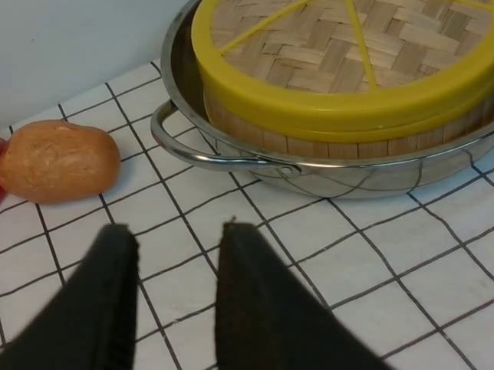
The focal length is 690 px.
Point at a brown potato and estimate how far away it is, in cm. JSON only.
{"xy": [58, 164], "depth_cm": 49.2}
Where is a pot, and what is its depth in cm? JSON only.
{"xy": [376, 177], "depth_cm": 42.8}
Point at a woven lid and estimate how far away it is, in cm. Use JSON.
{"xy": [352, 34], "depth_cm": 46.6}
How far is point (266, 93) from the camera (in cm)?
44.8
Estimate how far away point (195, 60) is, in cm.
53.9
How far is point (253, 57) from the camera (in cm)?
47.4
